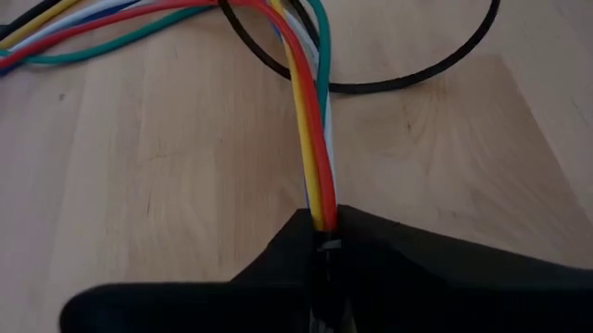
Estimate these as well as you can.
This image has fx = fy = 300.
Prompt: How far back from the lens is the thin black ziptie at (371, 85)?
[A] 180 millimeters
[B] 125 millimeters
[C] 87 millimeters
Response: B

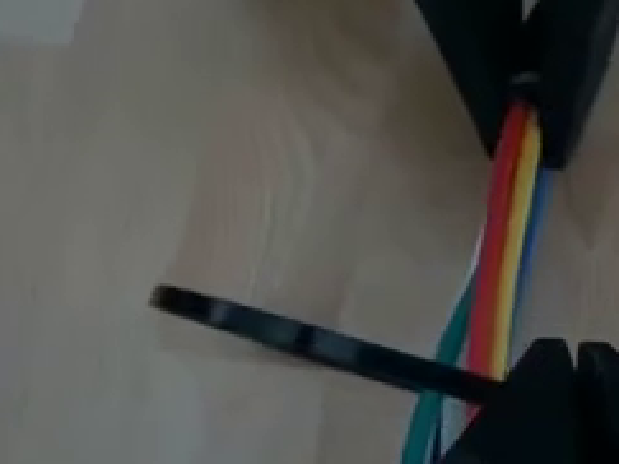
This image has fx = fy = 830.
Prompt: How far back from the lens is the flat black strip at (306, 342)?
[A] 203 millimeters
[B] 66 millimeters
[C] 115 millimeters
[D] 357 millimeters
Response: A

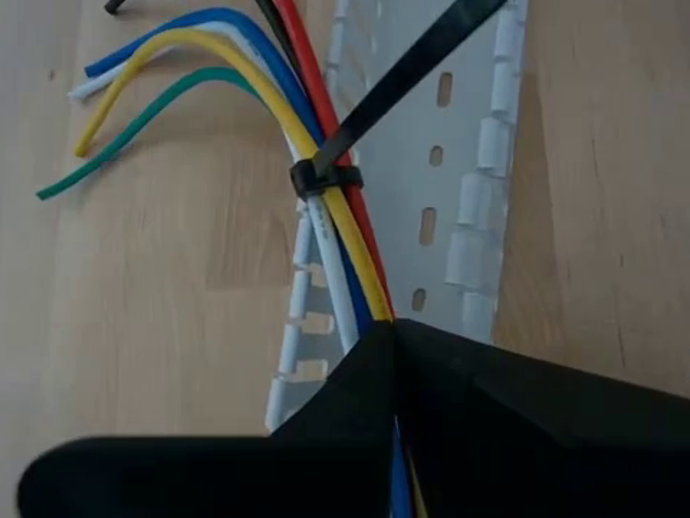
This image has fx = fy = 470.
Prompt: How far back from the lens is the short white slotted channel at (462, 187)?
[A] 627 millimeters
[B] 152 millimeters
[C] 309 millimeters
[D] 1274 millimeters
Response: B

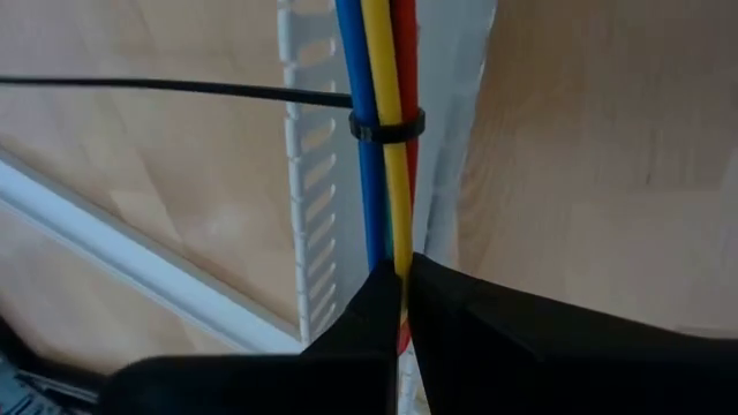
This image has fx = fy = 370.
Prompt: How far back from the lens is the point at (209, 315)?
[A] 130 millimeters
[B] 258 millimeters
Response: B

